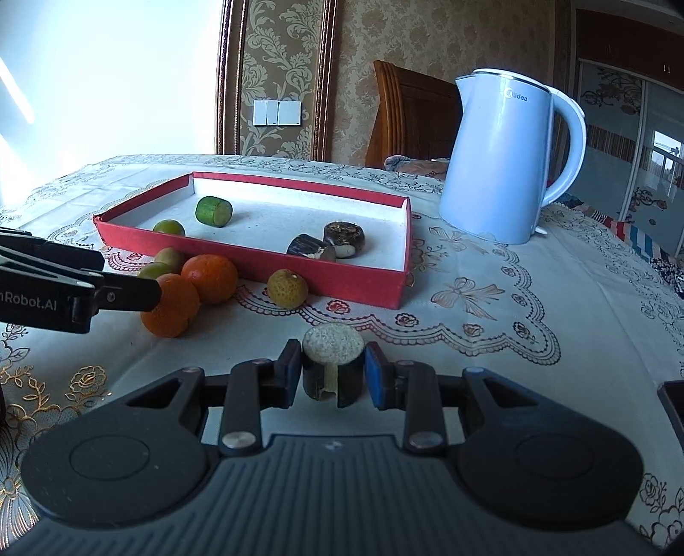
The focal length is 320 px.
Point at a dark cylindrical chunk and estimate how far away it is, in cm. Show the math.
Location: (331, 348)
Endpoints: (333, 323), (333, 394)
Span in pixels = 394 − 323 = 71 px
Actual span ≈ 3.2 cm
Depth = focal length × actual span ÷ span in pixels = 320 × 3.2 ÷ 71 = 14.4 cm
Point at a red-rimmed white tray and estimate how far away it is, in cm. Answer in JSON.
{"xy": [272, 209], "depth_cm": 40.4}
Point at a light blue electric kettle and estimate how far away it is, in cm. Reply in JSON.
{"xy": [495, 196], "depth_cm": 37.5}
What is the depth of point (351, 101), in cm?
117.7
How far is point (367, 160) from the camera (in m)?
1.312
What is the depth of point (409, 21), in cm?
109.7
